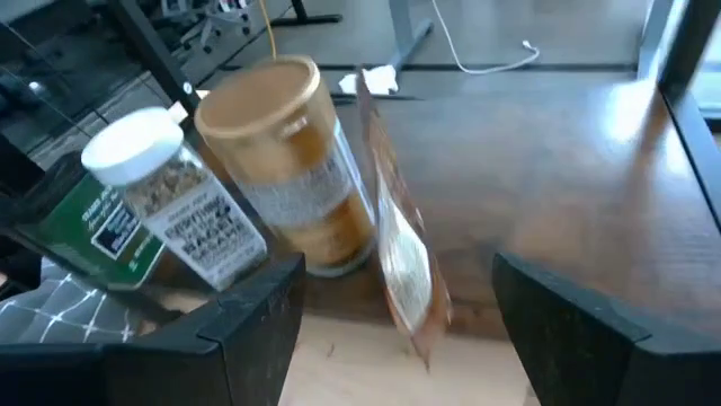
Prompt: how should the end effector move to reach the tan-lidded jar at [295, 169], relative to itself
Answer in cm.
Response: 4.2 cm left, then 1.4 cm up, then 6.0 cm forward

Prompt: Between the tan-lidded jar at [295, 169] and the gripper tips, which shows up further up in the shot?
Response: the tan-lidded jar at [295, 169]

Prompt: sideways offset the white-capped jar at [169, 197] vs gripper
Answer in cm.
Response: 10.9 cm left

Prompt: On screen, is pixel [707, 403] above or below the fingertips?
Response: below

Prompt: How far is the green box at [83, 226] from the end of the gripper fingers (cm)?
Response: approx. 21.7 cm

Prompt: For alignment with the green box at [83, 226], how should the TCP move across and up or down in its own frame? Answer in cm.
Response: 18.5 cm left, then 3.5 cm down

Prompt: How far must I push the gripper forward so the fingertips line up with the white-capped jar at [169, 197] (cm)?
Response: approx. 7.5 cm

